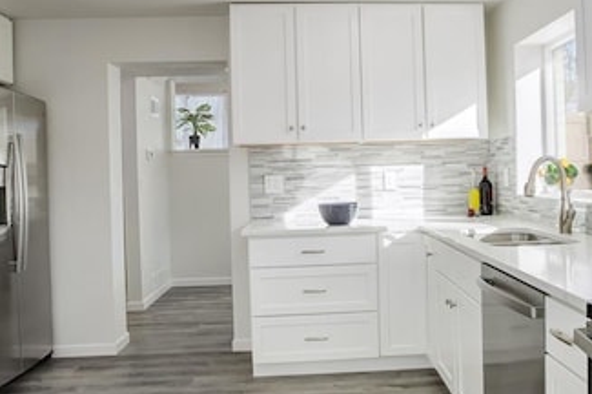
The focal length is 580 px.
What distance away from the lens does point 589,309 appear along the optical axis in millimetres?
1280

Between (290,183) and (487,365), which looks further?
(290,183)

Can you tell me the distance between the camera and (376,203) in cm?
407

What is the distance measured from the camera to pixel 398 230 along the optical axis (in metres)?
3.61

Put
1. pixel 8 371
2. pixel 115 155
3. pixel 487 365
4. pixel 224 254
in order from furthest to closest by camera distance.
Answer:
pixel 224 254 > pixel 115 155 > pixel 8 371 > pixel 487 365

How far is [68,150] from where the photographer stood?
4276 mm

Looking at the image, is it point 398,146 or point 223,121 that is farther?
point 223,121

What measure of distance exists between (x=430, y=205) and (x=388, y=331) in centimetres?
99

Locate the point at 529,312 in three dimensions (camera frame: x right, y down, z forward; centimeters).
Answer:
(69, 34, 166)

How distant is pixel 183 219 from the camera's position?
6.81 meters

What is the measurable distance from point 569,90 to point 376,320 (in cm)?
178

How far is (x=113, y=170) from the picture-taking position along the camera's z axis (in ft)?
14.2

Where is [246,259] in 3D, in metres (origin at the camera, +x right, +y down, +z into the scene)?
(-0.32, 0.44, 4.15)

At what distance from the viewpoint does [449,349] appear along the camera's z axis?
2.90 metres

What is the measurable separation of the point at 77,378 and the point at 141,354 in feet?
1.64

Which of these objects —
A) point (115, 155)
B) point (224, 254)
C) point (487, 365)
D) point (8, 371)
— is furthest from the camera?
point (224, 254)

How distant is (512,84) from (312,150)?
4.66 ft

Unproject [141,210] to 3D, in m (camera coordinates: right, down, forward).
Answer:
(-1.48, 0.13, 5.90)

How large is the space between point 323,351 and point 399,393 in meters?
0.56

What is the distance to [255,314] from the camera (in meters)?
3.61

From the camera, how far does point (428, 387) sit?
331cm

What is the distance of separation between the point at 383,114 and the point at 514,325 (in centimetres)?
216

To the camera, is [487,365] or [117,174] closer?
[487,365]
